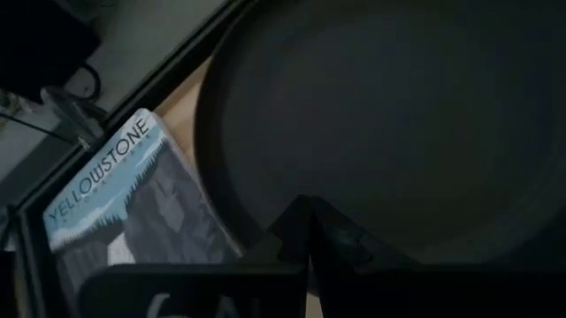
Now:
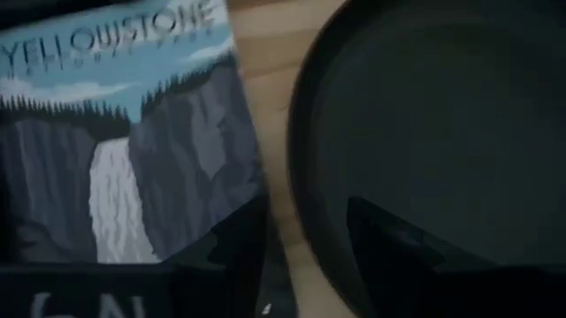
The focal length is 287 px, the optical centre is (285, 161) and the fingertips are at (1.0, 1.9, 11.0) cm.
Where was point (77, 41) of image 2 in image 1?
[83, 188]
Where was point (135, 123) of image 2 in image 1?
[125, 219]
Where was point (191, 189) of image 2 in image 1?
[168, 246]
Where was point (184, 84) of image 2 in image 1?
[144, 177]
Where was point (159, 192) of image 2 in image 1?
[148, 258]
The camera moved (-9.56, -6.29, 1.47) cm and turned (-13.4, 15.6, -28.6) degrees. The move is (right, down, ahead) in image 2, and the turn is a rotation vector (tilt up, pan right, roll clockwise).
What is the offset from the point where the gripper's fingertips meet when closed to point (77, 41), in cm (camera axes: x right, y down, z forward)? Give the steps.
In image 1: (83, 188)
Lens distortion: small
With the camera's turn undone = (83, 188) rotated by (13.4, -15.6, 28.6) degrees = (-44, -40)
Parallax in x = -44 - 77 = -121 px
Pixels from centre = -44 - 285 = -329 px
Depth = (focal length * move right - pixels from centre * move ahead) / parallax = (287 * (-9.56) - (-329) * 1.47) / (-121) = (-2743.72 - (-483.63)) / (-121) = -2260.09 / (-121) = 18.7 cm
Right of the camera ~ -13.7 cm
Down from the camera ~ -7.9 cm
Offset = (right, down, depth) - fingertips = (-13.7, -7.9, 18.7) - (1.0, 1.9, 11.0) = (-14.7, -9.8, 7.7) cm
If I closed now, would that point be between the fingertips? no
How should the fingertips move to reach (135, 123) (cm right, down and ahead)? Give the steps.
In image 1: (125, 219)
Lens distortion: small
With the camera's turn undone = (125, 219) rotated by (13.4, -15.6, 28.6) degrees = (7, 32)
Parallax in x = 7 - 135 = -128 px
Pixels from centre = 7 - 285 = -278 px
Depth = (focal length * move right - pixels from centre * move ahead) / parallax = (287 * (-9.56) - (-278) * 1.47) / (-128) = (-2743.72 - (-408.66)) / (-128) = -2335.06 / (-128) = 18.2 cm
Right of the camera = (x - centre x) * depth / focal length = (135 - 285) * 18.2 / 287 = -9.5 cm
Down from the camera = (y - centre y) * depth / focal length = (123 - 161) * 18.2 / 287 = -2.4 cm
Offset = (right, down, depth) - fingertips = (-9.5, -2.4, 18.2) - (1.0, 1.9, 11.0) = (-10.5, -4.3, 7.2) cm
If I closed now, would that point be between the fingertips? no
